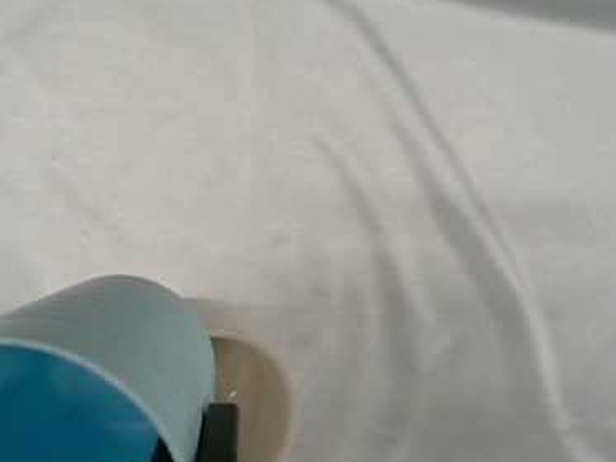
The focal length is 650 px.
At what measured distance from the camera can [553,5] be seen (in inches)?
17.56

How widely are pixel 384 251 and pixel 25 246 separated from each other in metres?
0.224

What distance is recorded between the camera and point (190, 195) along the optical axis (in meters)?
0.384

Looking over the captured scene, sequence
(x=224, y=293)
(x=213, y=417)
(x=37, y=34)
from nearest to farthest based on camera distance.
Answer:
1. (x=213, y=417)
2. (x=37, y=34)
3. (x=224, y=293)

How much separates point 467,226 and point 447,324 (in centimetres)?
6.8

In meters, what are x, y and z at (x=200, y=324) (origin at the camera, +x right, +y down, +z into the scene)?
(-0.035, 0.030, 0.208)

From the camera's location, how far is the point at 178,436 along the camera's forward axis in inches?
5.08

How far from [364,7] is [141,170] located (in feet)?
0.564

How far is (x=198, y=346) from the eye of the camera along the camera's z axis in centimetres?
18.9

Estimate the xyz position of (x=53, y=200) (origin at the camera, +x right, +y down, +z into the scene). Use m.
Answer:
(-0.147, -0.018, 0.358)

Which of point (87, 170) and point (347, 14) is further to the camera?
point (347, 14)

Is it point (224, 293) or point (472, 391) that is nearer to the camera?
point (224, 293)

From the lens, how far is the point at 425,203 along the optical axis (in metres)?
0.434

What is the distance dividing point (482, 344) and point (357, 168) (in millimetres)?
154

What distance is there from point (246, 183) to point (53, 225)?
0.117 m

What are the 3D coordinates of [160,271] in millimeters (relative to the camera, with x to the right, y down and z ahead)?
(-90, 25, 384)

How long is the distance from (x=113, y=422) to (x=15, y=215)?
0.188 m

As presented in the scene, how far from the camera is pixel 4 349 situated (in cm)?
18.3

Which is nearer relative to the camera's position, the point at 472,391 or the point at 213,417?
the point at 213,417

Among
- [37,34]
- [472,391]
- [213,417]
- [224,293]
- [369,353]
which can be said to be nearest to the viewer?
[213,417]

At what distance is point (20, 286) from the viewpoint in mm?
358

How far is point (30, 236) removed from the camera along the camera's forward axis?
1.170 ft

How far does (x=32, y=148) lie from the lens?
13.81 inches
